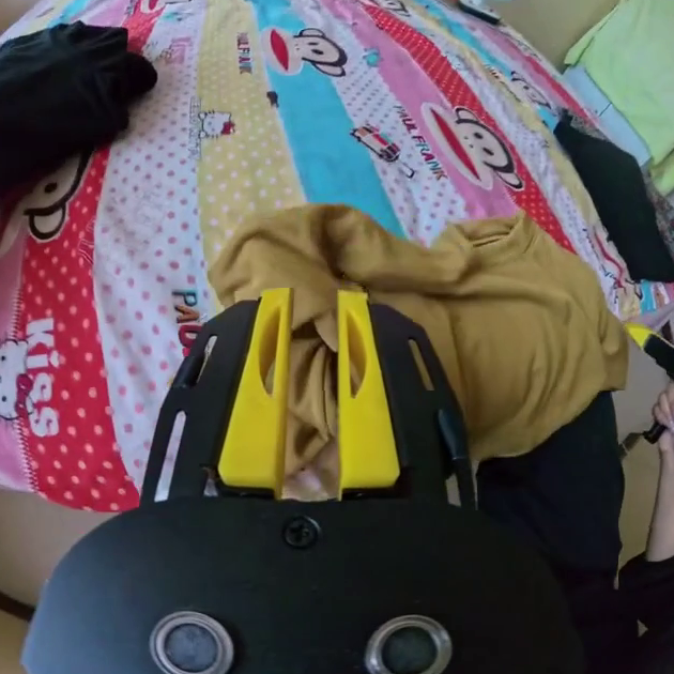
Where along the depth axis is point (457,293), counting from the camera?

about 29.1 centimeters

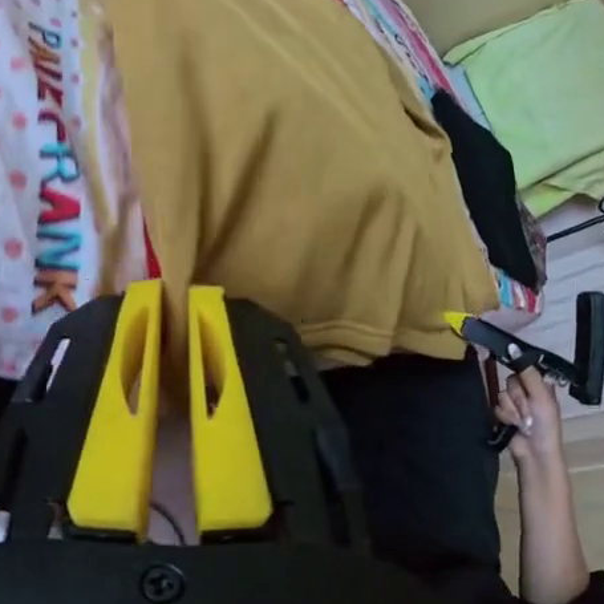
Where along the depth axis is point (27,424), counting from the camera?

about 6.2 centimeters

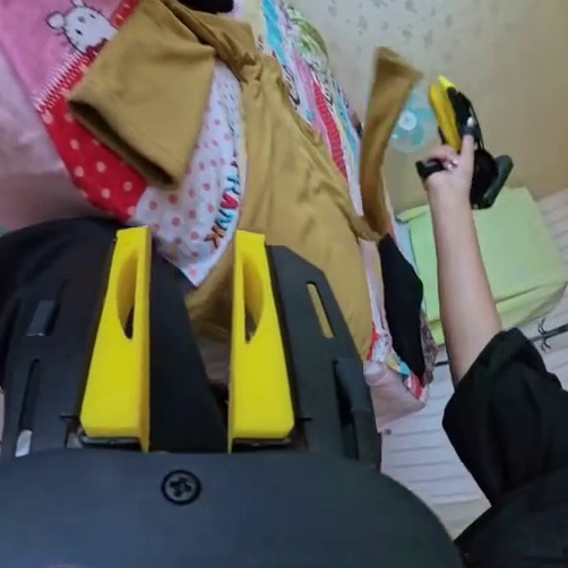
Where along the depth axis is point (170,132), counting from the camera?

about 23.6 centimeters

